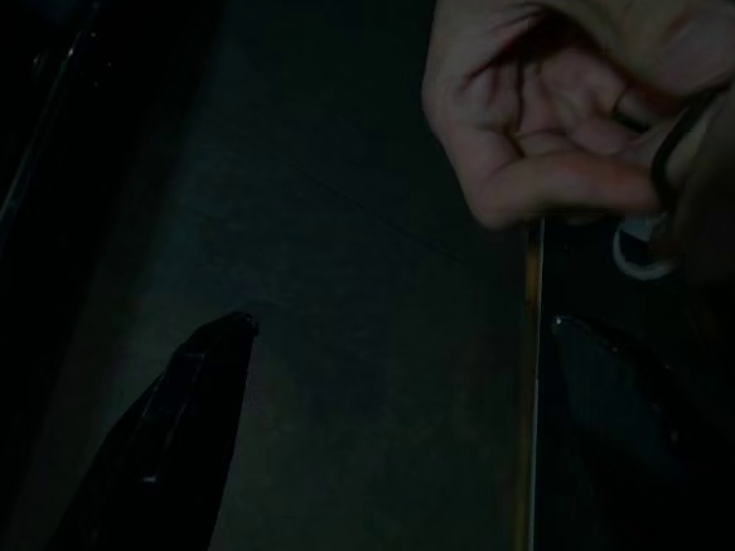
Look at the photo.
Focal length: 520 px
Find the distance between point (x=245, y=218) and the camera. [inches] Roughly is fine. Write numbers in words.
twenty-one inches
Point (x=319, y=30) farther than point (x=574, y=80) by (inches)? Roughly is fine. Write numbers in words.
eighteen inches
What distance is point (x=22, y=179) from the camera at (inches)? Roughly is fine. Write numbers in words.
fourteen inches
From where the camera is, is point (x=245, y=526) the more distant one compared to point (x=424, y=344)?
no
What is the depth value of point (x=294, y=539) (inches)? Roughly is fine. Write numbers in words.
twenty inches
How far would I have to move to get from point (x=424, y=344) to point (x=245, y=526) in a straight line (inches)? Roughly is fine. Write numbers in words.
twelve inches
Please compute the straight-line distance between point (x=319, y=30) and point (x=294, y=539). [inches] Roughly is fine. Write numbers in words.
twenty-three inches
